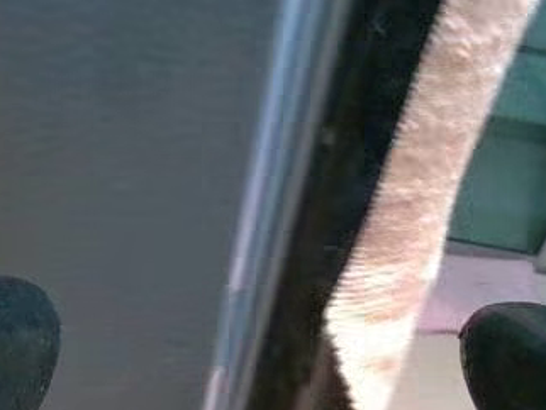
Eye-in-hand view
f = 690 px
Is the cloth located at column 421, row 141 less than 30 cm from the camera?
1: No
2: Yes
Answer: 2
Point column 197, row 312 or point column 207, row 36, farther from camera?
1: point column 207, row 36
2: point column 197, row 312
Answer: 2
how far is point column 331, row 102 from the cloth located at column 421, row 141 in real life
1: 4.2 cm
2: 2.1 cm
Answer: 2
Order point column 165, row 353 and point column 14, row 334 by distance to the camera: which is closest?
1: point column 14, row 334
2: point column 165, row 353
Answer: 1
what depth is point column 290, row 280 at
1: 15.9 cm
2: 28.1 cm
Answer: 1
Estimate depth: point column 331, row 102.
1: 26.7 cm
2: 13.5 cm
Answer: 2
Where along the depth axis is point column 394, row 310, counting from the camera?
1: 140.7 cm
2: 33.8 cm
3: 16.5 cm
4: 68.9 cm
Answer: 3
